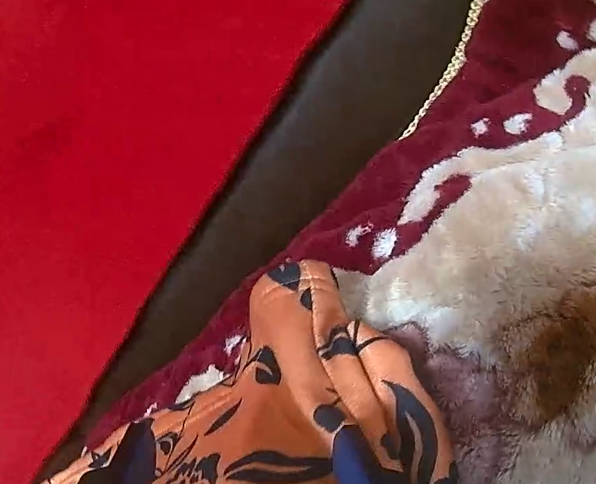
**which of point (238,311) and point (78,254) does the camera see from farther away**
Point (78,254).

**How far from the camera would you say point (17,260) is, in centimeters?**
39.8 centimetres.

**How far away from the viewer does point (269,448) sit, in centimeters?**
13.1 centimetres.

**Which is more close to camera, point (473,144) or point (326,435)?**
Point (326,435).

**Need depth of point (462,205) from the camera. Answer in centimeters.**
21.1 centimetres.

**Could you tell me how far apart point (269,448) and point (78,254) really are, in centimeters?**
33.2 centimetres.

